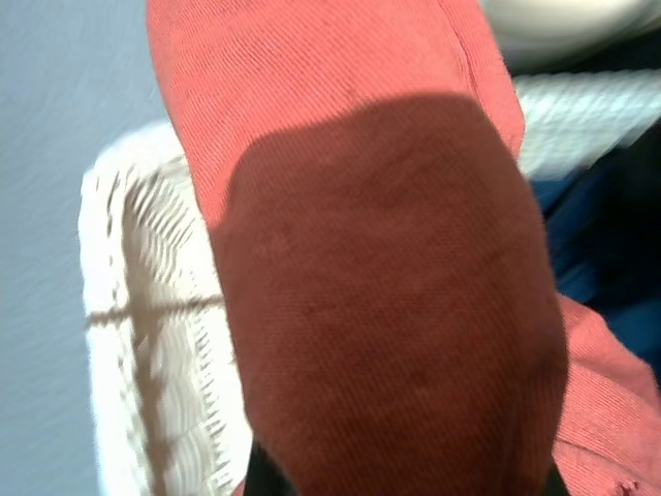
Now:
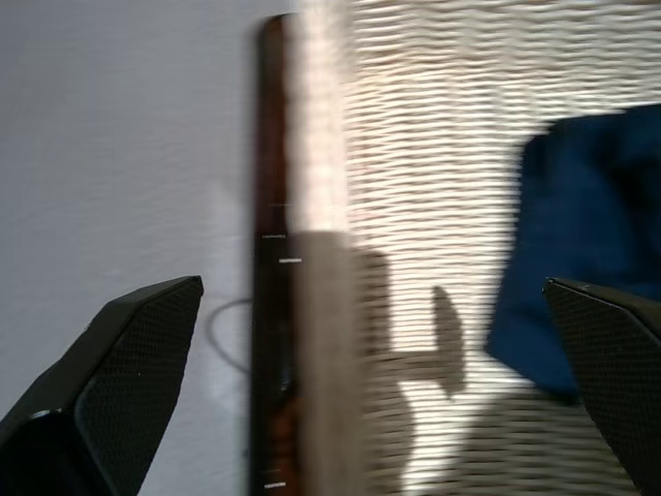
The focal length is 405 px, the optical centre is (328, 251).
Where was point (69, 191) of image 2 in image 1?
out of view
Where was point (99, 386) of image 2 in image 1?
on the gripper
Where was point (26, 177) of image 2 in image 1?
out of view
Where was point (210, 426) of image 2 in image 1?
out of view
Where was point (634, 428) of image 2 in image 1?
on the gripper
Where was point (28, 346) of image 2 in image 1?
out of view
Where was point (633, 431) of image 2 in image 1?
on the gripper
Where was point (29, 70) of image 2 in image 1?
out of view
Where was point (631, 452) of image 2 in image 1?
on the gripper
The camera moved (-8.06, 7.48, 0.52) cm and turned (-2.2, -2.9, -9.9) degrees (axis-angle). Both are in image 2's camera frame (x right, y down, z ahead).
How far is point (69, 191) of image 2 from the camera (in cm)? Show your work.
Match in image 1: out of view, so can't triangulate
Estimated depth ~ 57.0 cm
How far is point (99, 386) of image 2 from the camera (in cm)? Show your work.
Match in image 1: it moves with the camera, so can't triangulate
Estimated depth ~ 6.5 cm
